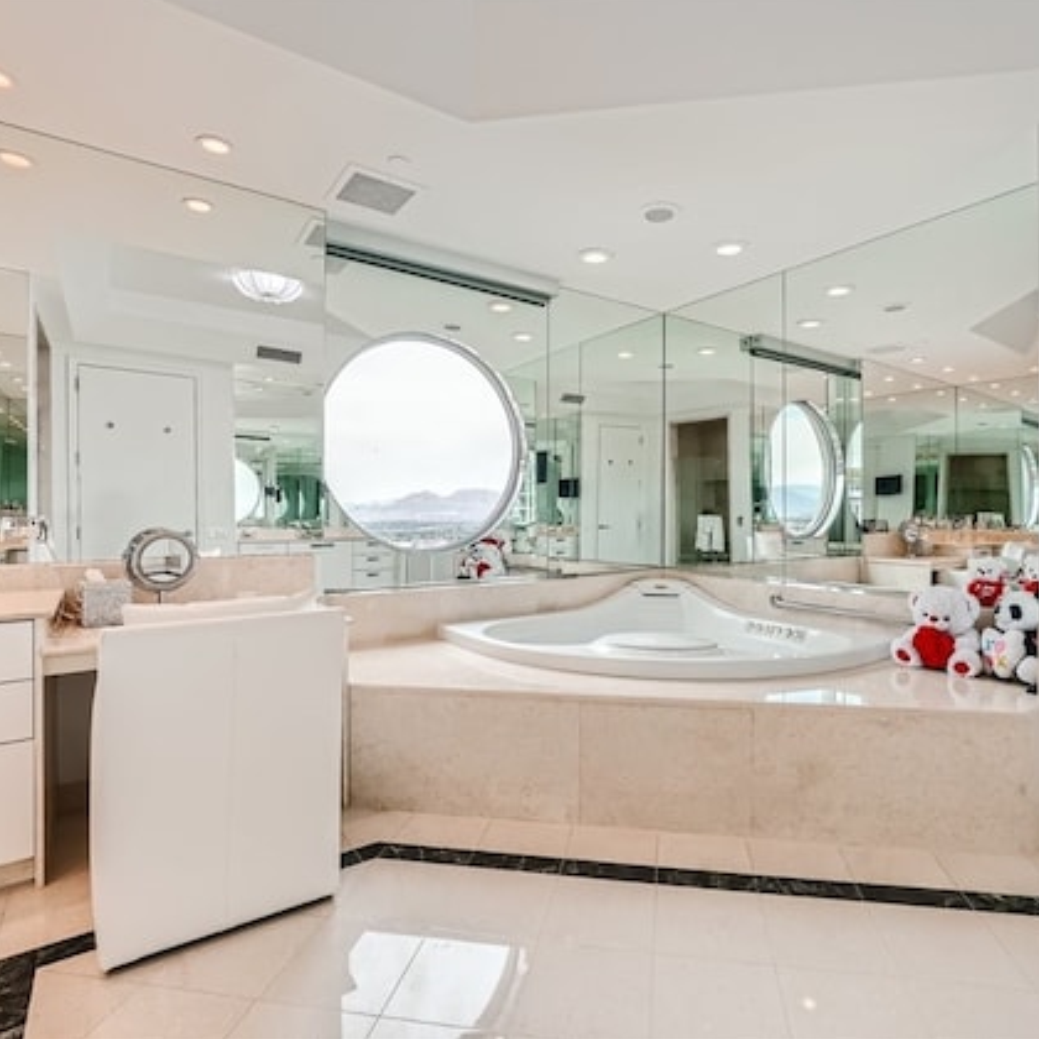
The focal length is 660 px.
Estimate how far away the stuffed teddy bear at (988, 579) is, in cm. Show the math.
Edge pixels: (985, 555), (986, 609)
True size ≈ 22.2 cm
Apparent size = √((986 - 985)² + (609 - 555)²) = 54 px
Distance from the camera = focal length × true size / apparent size = 660 × 22.2 / 54 = 271.3 cm
